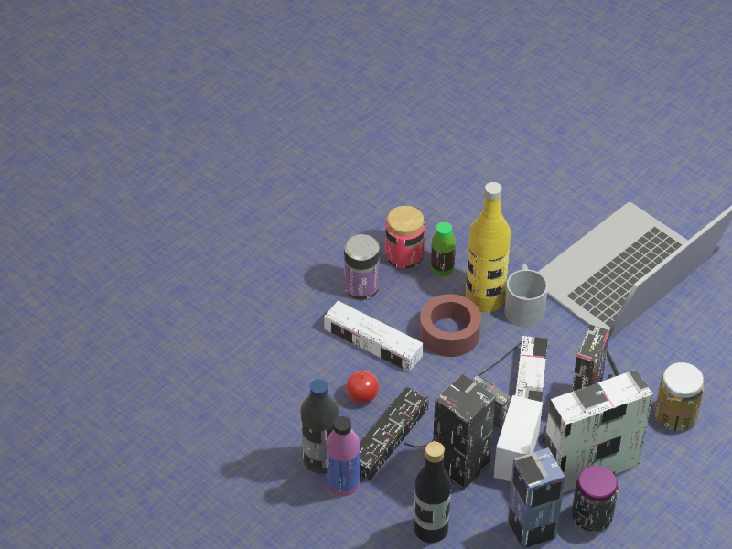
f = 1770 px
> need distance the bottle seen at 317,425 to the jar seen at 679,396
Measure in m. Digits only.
0.6
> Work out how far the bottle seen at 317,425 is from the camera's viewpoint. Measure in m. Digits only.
3.0
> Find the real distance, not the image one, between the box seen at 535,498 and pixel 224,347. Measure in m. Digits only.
0.7
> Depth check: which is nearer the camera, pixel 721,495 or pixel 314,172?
pixel 721,495
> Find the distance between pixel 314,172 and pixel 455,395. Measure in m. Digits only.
0.8
